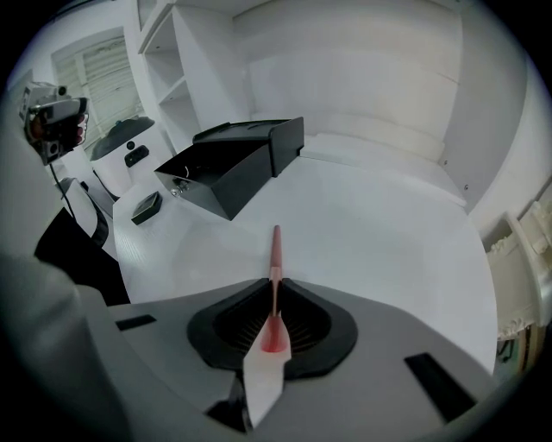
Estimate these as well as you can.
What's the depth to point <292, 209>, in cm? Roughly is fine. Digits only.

17

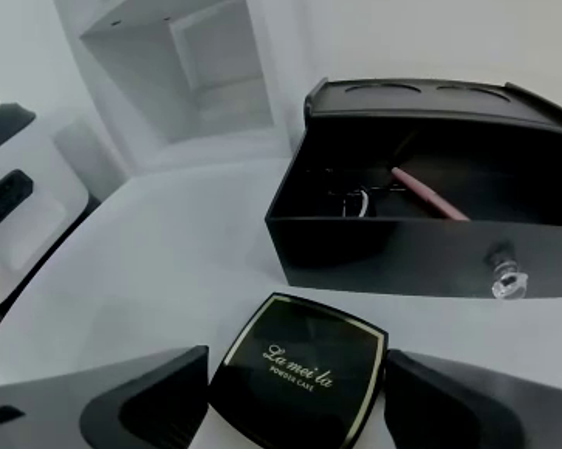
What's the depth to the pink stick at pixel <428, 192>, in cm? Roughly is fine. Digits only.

16

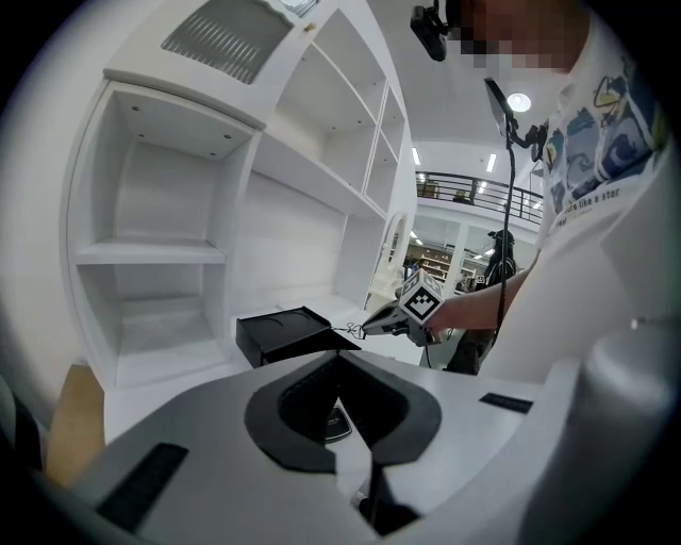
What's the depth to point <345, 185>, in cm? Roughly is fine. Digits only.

45

